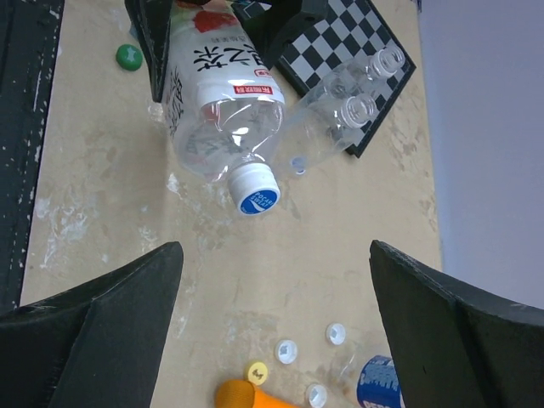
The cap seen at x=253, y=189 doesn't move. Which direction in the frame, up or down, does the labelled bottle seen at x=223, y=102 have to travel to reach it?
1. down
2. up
1
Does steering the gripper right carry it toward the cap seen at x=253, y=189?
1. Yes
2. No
2
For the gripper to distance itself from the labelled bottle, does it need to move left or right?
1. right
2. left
1
